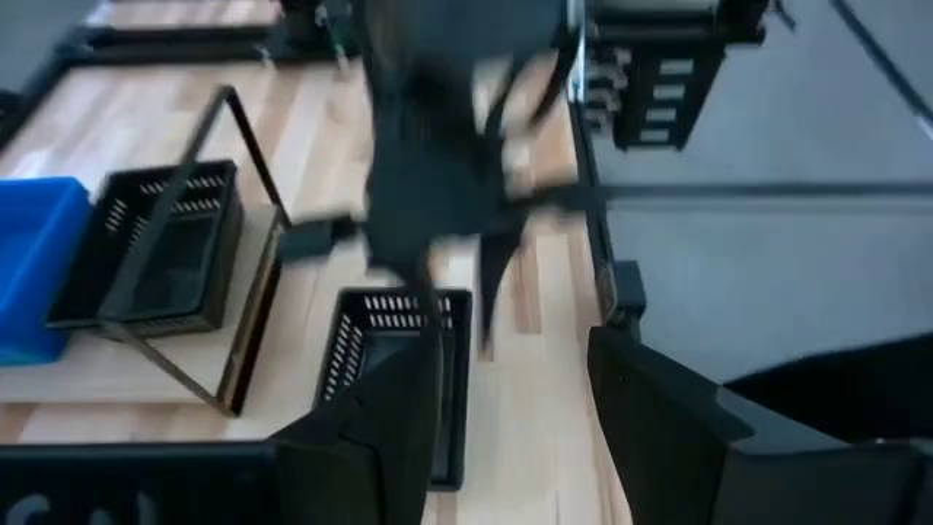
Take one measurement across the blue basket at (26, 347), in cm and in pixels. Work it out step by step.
Real size ≈ 15.6 cm
Edges: (45, 178), (45, 362)
Size in the image = 362 - 178 = 184 px
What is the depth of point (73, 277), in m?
0.360
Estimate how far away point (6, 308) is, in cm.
32.3
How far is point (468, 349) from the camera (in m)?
0.397
